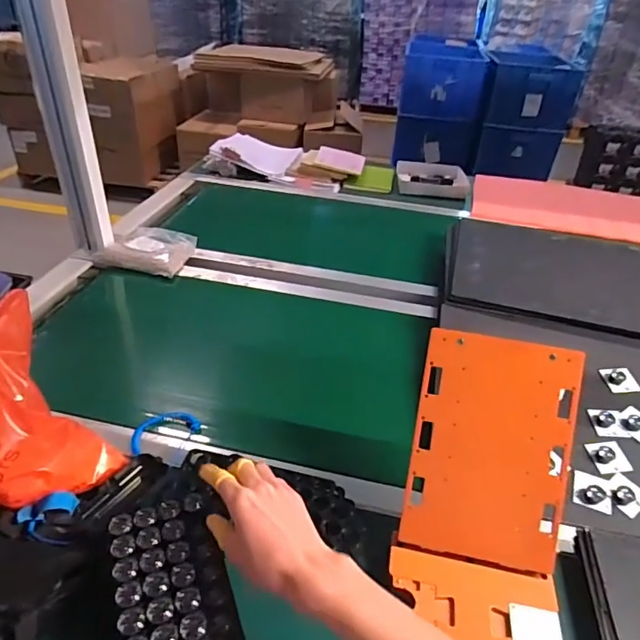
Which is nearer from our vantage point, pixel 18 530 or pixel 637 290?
pixel 18 530

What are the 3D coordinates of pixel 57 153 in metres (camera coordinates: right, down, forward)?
(-0.502, -0.319, 0.939)

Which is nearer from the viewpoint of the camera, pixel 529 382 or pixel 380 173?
pixel 529 382

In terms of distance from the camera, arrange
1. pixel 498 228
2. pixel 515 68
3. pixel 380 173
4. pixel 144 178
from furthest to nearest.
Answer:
pixel 144 178
pixel 515 68
pixel 380 173
pixel 498 228

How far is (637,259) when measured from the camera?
3.240ft

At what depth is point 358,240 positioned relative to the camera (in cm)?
142.6

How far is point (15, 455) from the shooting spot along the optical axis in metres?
0.532

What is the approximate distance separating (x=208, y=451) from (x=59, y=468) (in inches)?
6.79

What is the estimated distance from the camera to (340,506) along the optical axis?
0.577 metres

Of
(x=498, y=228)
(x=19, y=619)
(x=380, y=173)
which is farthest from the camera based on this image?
(x=380, y=173)

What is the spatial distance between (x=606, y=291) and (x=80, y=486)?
35.65 inches

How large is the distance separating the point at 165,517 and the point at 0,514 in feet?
0.661

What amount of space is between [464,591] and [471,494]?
94mm

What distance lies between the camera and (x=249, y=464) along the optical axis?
48.5 centimetres

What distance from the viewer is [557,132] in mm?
2139

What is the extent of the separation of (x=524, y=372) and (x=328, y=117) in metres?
2.541

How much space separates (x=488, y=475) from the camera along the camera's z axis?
524 millimetres

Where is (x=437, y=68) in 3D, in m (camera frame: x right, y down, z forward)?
(0.520, -1.113, 2.172)

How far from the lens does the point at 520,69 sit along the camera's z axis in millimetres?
1978

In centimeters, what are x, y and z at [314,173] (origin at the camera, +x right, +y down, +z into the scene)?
(-1.6, -42.7, 142.9)

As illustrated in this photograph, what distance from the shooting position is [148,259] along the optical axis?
100.6 centimetres

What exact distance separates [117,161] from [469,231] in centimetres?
216.6

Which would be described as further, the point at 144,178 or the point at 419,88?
the point at 144,178
